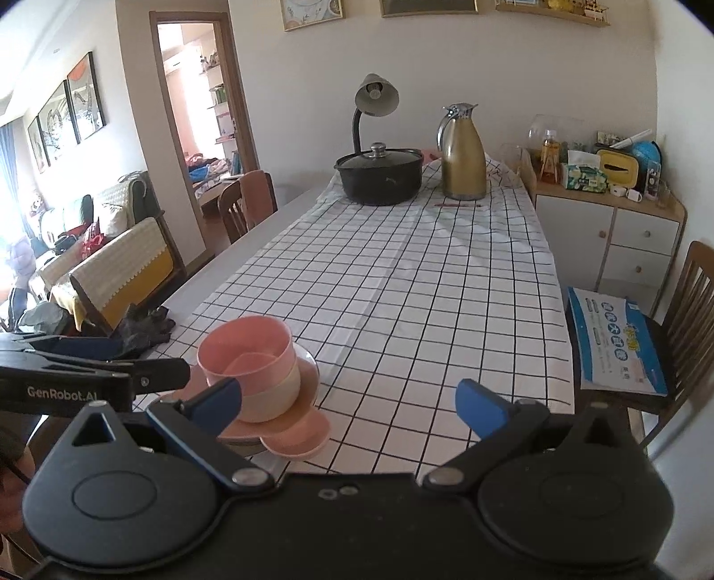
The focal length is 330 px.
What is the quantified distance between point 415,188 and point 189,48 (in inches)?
135.61

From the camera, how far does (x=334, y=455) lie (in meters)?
0.347

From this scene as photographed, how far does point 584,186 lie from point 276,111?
133.8 centimetres

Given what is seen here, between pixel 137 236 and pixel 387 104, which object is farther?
pixel 137 236

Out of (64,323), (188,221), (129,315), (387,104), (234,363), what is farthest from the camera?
(188,221)

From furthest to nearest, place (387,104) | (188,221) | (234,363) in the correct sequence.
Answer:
(188,221) > (387,104) > (234,363)

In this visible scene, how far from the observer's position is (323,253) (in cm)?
74.3

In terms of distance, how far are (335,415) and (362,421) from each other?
0.035 m

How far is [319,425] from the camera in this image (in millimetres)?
334

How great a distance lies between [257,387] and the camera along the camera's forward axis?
0.322 m

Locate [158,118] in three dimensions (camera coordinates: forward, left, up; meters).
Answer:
(1.833, 1.381, 1.338)

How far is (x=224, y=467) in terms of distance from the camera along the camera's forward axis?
5.7 cm

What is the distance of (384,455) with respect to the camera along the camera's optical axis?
0.341 m

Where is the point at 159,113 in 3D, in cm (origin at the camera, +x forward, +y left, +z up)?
(182.4, 137.6, 137.2)

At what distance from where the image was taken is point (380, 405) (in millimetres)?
399

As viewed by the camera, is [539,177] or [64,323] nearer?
[539,177]

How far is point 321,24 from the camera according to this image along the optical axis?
103.5cm

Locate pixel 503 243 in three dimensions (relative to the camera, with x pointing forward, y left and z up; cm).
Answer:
(67.7, -34.3, 13.4)

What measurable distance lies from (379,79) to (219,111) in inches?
111.04

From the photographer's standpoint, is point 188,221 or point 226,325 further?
point 188,221

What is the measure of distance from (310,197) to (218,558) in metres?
1.148

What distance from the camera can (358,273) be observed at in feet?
2.151

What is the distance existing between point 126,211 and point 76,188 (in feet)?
4.267
